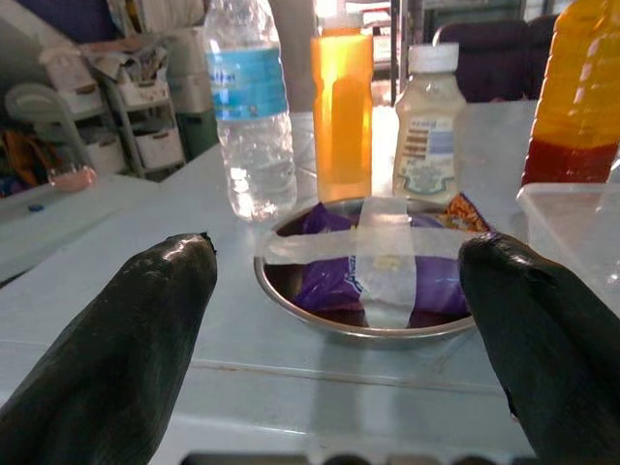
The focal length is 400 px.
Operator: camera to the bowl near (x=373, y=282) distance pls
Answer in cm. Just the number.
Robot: 22.4
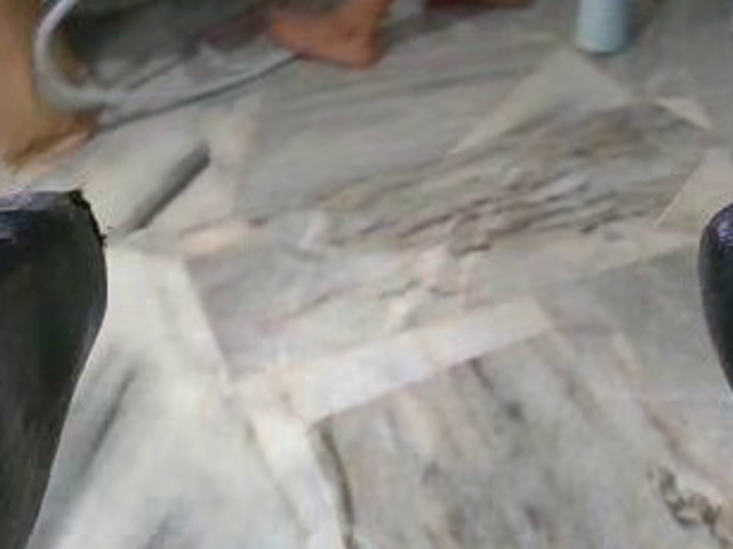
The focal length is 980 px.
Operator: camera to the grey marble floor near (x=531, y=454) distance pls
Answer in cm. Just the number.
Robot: 102.4
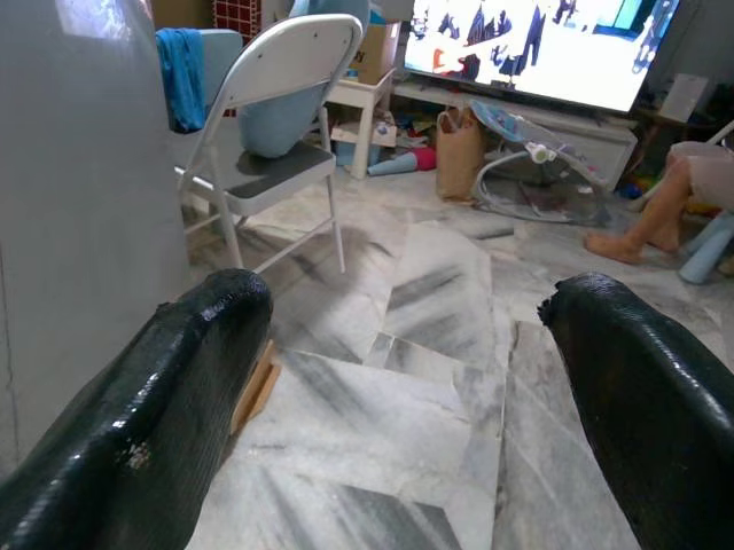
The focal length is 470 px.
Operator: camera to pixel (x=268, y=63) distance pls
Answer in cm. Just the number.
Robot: 88.1
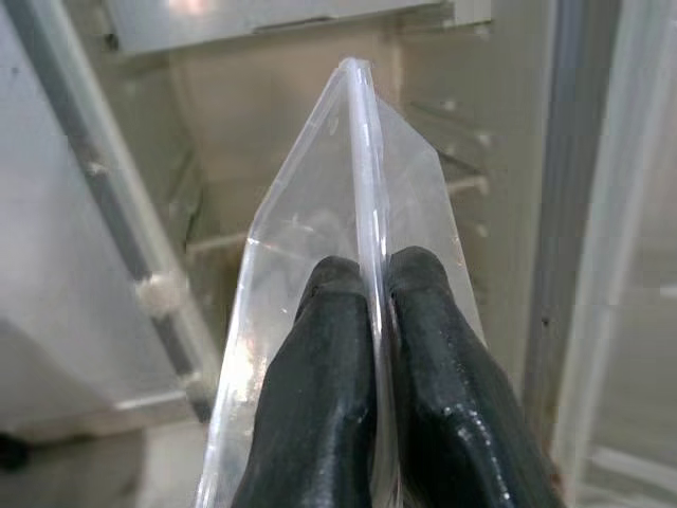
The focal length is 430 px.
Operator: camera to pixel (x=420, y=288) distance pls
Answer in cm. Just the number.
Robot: 7.3
